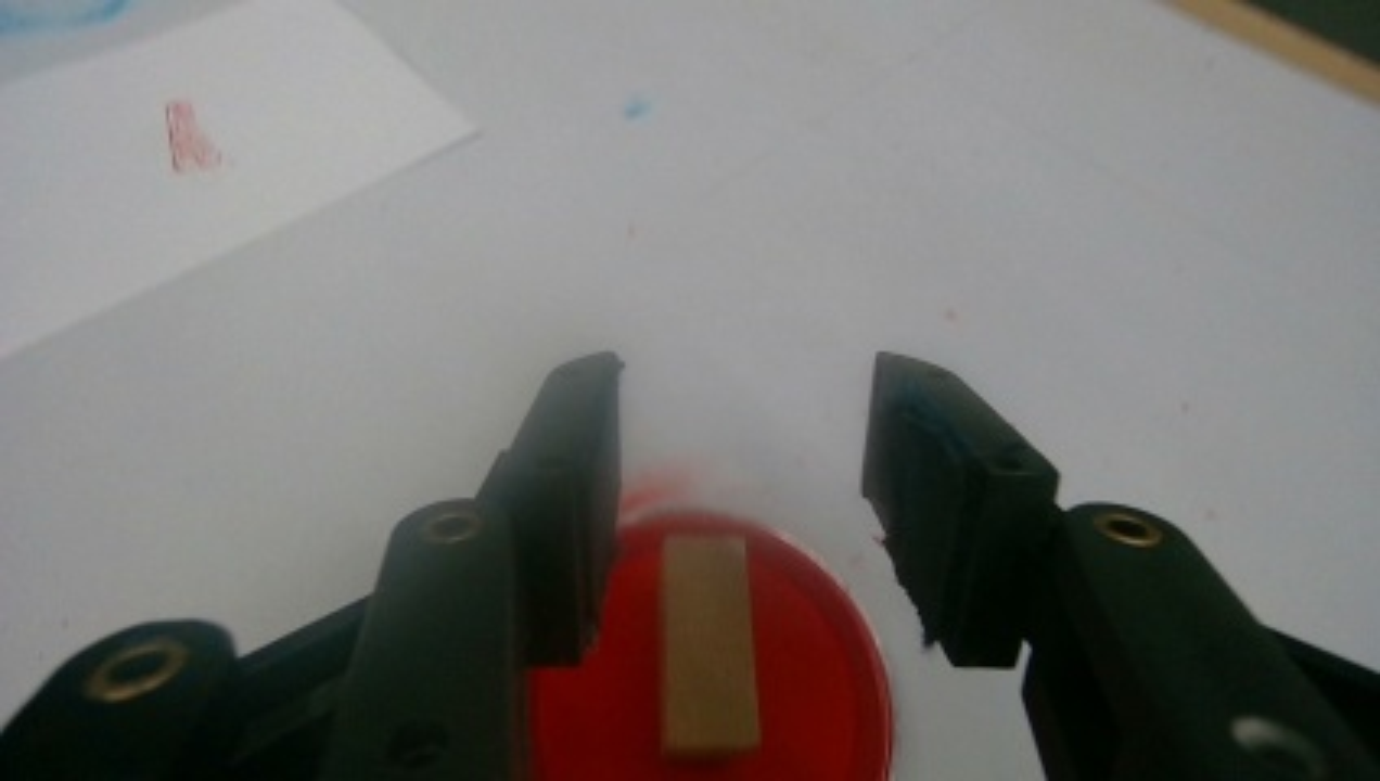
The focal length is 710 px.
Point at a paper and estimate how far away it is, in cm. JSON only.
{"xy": [190, 138], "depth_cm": 21.7}
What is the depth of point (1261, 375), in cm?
22.1
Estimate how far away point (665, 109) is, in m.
0.25
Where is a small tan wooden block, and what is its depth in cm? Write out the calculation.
Position in the image: (711, 727)
Edges: (665, 647), (753, 647)
Span in the image = 753 - 665 = 88 px
Actual span ≈ 1.6 cm
Depth = focal length × actual span / span in the image = 710 × 1.6 / 88 = 12.9 cm
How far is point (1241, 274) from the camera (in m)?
0.25
